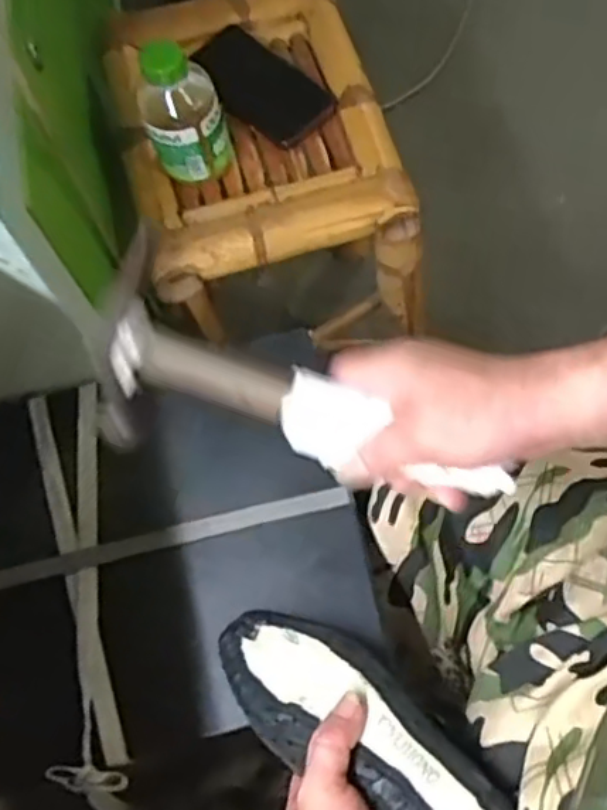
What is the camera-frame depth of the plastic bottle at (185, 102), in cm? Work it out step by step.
Edges: (154, 40), (206, 180)
Real span across the line of sight ≈ 13.6 cm
Span in pixels = √((206 - 154)² + (180 - 40)²) = 149 px
Focal length ≈ 810 px
Depth = focal length · real span / span in pixels = 810 · 13.6 / 149 = 73.9 cm
